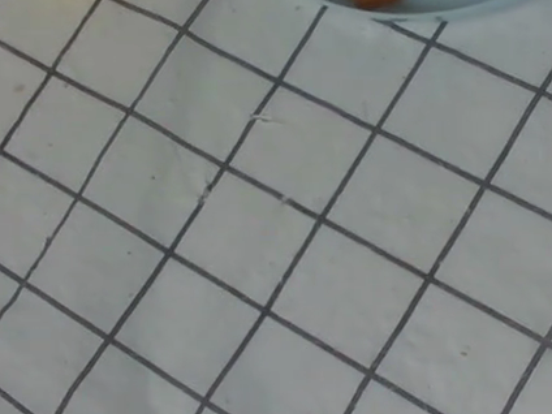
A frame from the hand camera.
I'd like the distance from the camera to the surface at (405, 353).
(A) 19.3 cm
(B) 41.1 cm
(B)

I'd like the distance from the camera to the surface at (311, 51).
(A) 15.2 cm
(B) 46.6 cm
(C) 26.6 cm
(B)

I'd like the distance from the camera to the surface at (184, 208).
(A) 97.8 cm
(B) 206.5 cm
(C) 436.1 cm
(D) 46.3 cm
(D)

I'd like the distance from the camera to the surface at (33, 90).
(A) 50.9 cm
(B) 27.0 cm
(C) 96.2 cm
(A)

